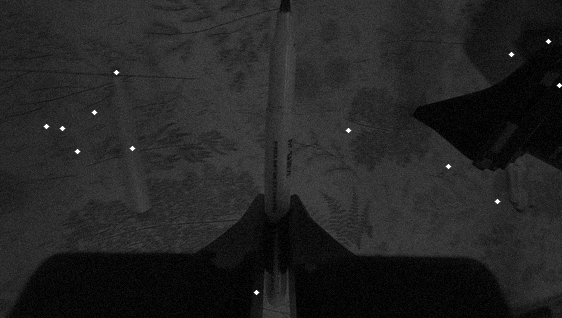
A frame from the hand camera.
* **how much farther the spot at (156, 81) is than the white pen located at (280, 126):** 12.1 cm.
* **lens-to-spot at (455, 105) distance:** 27.6 cm.
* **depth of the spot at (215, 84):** 23.3 cm.
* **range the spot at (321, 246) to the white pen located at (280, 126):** 3.9 cm.
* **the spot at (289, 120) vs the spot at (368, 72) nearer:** The spot at (289, 120).
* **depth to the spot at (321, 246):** 8.0 cm.
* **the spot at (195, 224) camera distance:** 24.5 cm.
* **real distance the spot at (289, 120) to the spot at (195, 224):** 18.3 cm.
